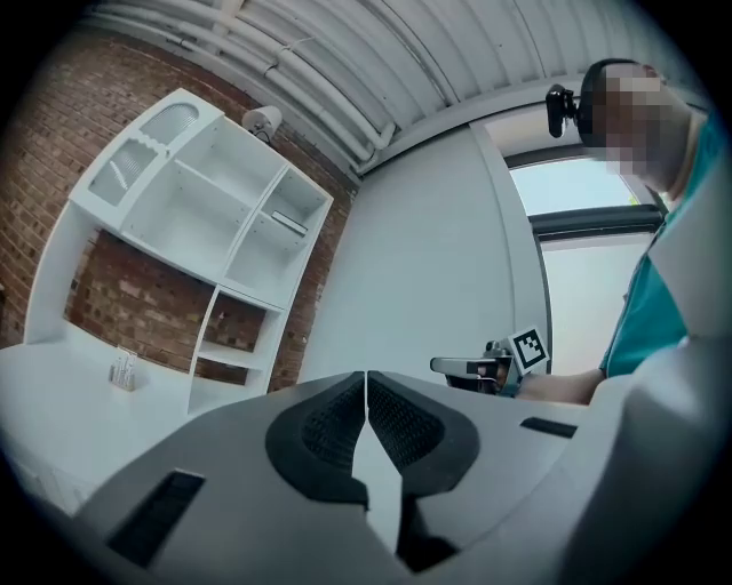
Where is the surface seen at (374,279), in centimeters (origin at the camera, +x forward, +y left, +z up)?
(88.3, -5.0, 5.9)

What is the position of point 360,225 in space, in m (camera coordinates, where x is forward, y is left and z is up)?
(1.197, 0.028, 0.469)

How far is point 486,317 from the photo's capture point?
0.477 m

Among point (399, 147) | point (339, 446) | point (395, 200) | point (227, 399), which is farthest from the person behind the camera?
point (399, 147)

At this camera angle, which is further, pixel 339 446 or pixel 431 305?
pixel 431 305

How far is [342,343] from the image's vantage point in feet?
2.791

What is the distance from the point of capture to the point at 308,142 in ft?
3.649

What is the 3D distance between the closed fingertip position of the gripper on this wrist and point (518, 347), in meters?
0.265

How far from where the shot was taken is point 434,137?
111.0cm

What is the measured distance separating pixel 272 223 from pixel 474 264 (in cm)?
82.2

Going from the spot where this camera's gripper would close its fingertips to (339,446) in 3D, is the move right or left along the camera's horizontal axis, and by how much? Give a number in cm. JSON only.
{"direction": "left", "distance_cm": 2.0}

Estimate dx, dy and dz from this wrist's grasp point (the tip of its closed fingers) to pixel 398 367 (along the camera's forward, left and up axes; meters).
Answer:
(0.498, -0.118, -0.234)

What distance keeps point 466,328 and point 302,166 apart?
4.688 feet

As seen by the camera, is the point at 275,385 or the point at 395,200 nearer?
the point at 275,385

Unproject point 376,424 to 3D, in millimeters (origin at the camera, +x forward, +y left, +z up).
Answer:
(90, -7, -82)

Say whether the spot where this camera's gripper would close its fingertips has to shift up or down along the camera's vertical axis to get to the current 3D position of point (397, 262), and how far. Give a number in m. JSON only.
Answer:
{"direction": "up", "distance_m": 0.193}

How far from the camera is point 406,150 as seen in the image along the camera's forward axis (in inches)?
50.79

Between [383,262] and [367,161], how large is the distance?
95.7 cm

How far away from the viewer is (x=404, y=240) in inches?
33.72

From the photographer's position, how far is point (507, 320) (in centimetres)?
43.1

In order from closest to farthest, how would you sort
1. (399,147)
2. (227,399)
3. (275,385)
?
(227,399)
(275,385)
(399,147)

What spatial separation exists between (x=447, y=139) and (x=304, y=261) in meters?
1.366

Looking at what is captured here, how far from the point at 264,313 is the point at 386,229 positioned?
833 millimetres

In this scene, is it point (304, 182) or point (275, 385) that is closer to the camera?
point (304, 182)

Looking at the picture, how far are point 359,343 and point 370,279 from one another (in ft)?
1.093

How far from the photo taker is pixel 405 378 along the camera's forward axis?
9.1 cm

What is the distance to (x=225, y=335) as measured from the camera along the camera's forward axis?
720mm
